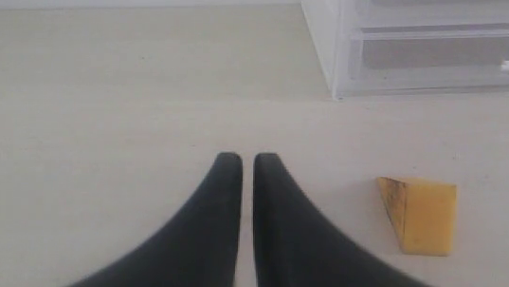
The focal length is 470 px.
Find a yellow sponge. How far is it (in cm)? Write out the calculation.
Pixel: (421, 214)
Edge pixels: (414, 254), (417, 179)
Apparent size = sqrt((417 - 414)^2 + (254 - 179)^2) = 75 px
True size: about 5.2 cm
Depth = focal length * true size / apparent size = 470 * 5.2 / 75 = 32.6 cm
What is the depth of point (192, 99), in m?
0.483
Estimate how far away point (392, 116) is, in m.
0.458
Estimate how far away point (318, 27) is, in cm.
54.0
